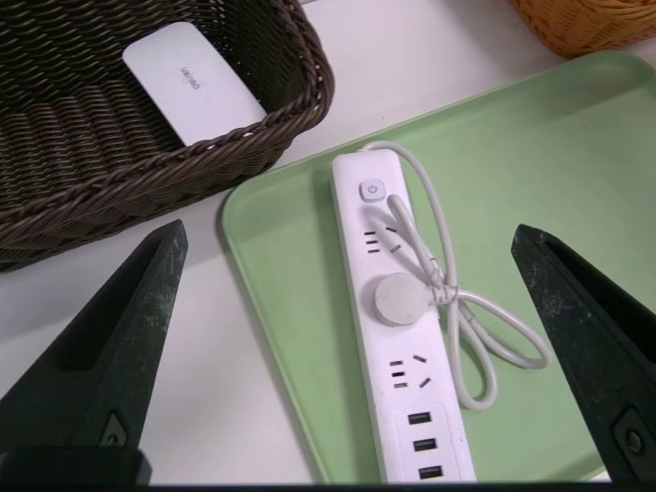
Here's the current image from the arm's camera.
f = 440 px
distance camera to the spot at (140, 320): 8.8 centimetres
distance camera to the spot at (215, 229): 32.6 centimetres
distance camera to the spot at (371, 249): 28.6 centimetres
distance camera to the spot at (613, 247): 32.5 centimetres
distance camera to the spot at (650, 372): 7.5 centimetres
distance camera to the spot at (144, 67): 32.1 centimetres
